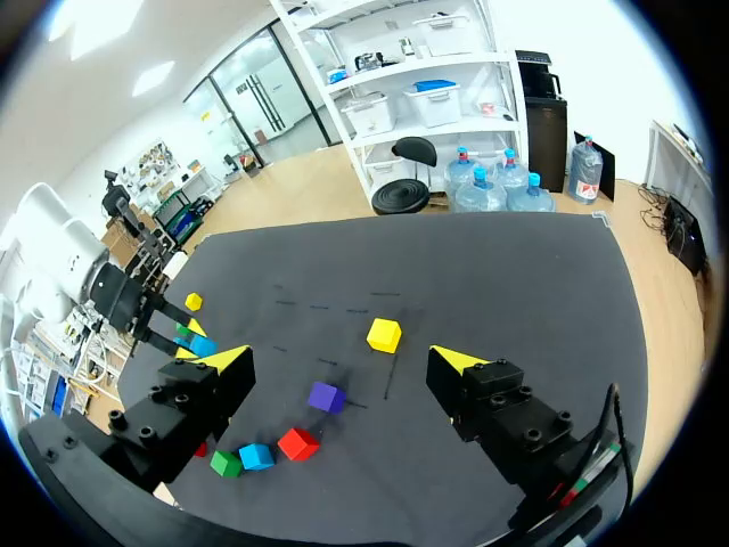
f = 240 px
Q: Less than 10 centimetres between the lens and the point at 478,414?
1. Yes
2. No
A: 1
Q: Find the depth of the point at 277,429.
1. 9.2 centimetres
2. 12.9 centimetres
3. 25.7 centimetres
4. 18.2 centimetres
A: 3
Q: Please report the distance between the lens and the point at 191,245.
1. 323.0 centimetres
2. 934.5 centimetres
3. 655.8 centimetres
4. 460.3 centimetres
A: 1
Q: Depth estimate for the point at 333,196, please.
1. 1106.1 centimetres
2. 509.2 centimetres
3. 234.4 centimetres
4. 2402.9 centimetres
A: 3
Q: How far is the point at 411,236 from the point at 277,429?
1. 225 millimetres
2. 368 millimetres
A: 2
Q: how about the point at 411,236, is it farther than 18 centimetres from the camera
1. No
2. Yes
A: 2
